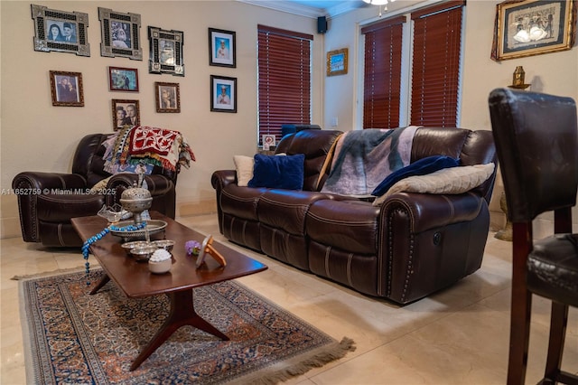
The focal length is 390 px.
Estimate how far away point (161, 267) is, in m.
1.461
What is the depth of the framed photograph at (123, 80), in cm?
406.6
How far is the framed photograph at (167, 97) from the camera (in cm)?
434.8
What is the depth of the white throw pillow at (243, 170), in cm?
343.4
